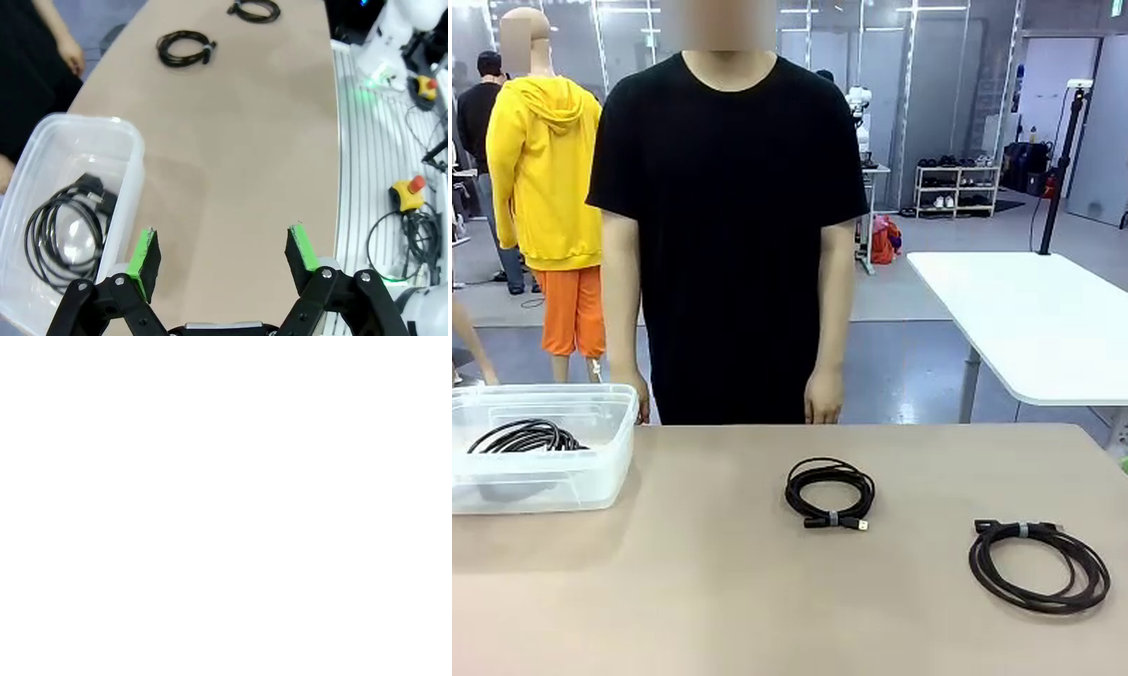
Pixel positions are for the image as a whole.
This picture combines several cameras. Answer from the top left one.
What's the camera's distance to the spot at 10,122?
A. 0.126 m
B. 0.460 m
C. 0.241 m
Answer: B.
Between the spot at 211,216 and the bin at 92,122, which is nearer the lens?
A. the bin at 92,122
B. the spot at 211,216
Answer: A.
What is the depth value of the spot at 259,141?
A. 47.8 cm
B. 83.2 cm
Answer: A.
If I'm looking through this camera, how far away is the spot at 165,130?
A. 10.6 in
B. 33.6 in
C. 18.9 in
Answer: C.
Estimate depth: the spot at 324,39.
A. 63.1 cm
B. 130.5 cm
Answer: A.
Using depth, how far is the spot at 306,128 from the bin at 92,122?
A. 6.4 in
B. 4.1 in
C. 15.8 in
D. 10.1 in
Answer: C.
